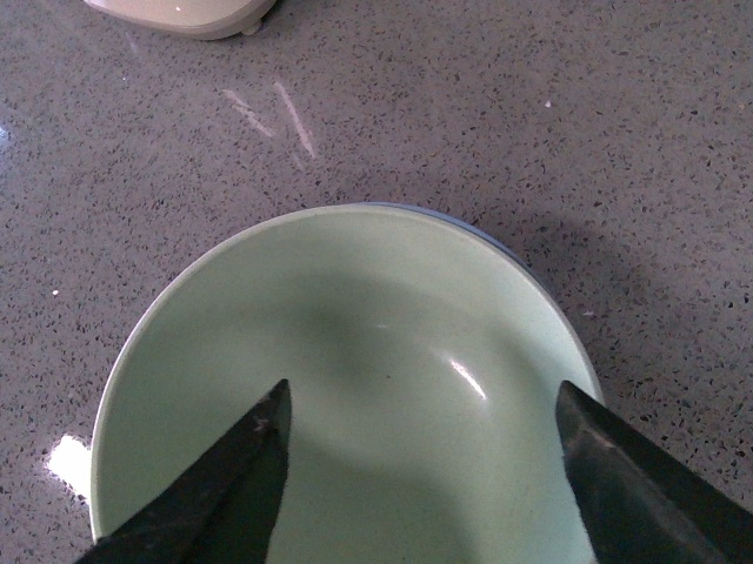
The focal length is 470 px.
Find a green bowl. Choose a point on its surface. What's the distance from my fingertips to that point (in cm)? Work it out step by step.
Where the fingertips would meet: at (413, 392), depth ~ 10.0 cm
Green bowl: at (425, 353), depth ~ 19.5 cm
Ahead = object depth - fingertip depth = 19.5 - 10.0 = 9.5 cm
Right of the fingertips ~ 1.2 cm
Down from the fingertips ~ 0.5 cm
Straight-line distance = sqrt(ahead**2 + right**2 + down**2) = sqrt(9.5**2 + 1.2**2 + 0.5**2) = 9.6 cm
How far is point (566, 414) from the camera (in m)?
0.096
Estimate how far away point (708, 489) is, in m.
0.069
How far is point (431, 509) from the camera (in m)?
0.179
